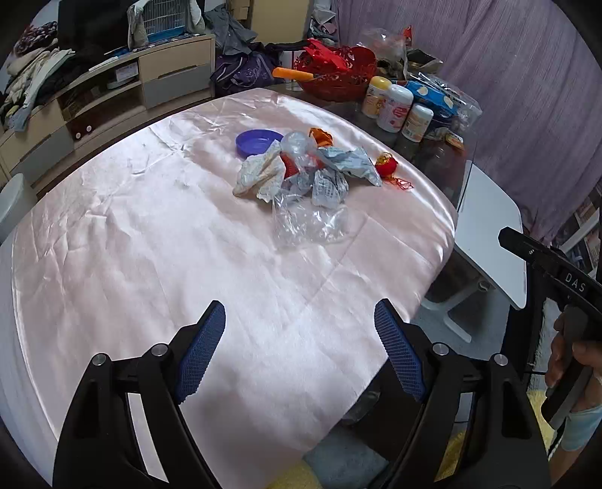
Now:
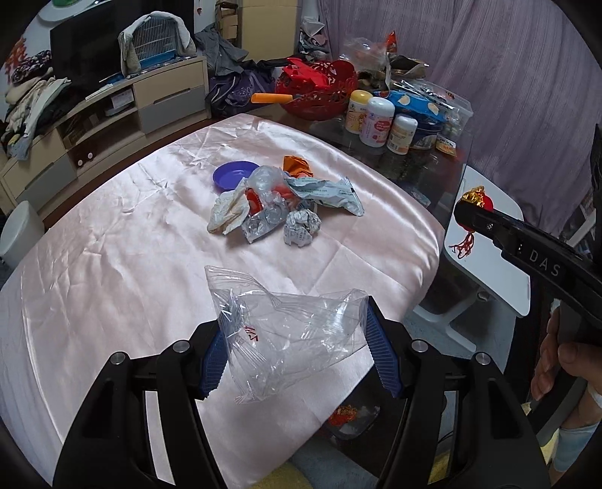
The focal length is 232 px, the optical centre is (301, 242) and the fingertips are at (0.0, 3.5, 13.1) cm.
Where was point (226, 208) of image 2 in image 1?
[258, 168]
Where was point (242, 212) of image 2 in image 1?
[277, 173]
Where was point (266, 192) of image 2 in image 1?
[301, 156]
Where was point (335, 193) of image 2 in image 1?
[359, 164]
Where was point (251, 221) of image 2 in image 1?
[283, 184]
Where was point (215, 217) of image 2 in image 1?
[245, 178]
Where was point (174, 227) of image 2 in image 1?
[193, 188]
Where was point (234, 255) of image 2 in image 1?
[262, 219]
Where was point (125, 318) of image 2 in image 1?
[134, 284]
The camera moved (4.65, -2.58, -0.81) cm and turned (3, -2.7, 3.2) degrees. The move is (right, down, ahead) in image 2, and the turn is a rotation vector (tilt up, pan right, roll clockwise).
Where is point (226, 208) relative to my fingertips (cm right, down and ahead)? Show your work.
In image 1: (258, 168)
Lens distortion: small
With the camera's turn undone = (258, 168) rotated by (-3, 2.7, -3.2) degrees = (266, 184)
Shift in x = 266 − 226 = 40 px
Pixels from centre = 266 − 301 = -35 px
Depth = (focal length × move right − pixels from centre × move ahead) ÷ shift = (232 × 4.65 − (-35) × (-0.81)) ÷ 40 = (1078.8 − 28.35) ÷ 40 = 1050.45 ÷ 40 = 26.3 cm
Right of the camera ≈ -8.9 cm
Down from the camera ≈ -4.0 cm
Offset = (right, down, depth) − fingertips = (-8.9, -4.0, 26.3) − (0.0, 3.5, 13.1) = (-8.9, -7.5, 13.2) cm
Is that point where the fingertips would close? no
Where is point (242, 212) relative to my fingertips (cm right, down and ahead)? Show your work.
In image 1: (277, 173)
Lens distortion: small
With the camera's turn undone = (277, 173) rotated by (-3, 2.7, -3.2) degrees = (285, 187)
Shift in x = 285 − 242 = 43 px
Pixels from centre = 285 − 301 = -16 px
Depth = (focal length × move right − pixels from centre × move ahead) ÷ shift = (232 × 4.65 − (-16) × (-0.81)) ÷ 43 = (1078.8 − 12.96) ÷ 43 = 1065.84 ÷ 43 = 24.8 cm
Right of the camera ≈ -6.6 cm
Down from the camera ≈ -3.3 cm
Offset = (right, down, depth) − fingertips = (-6.6, -3.3, 24.8) − (0.0, 3.5, 13.1) = (-6.6, -6.8, 11.7) cm
Is that point where the fingertips would close? no
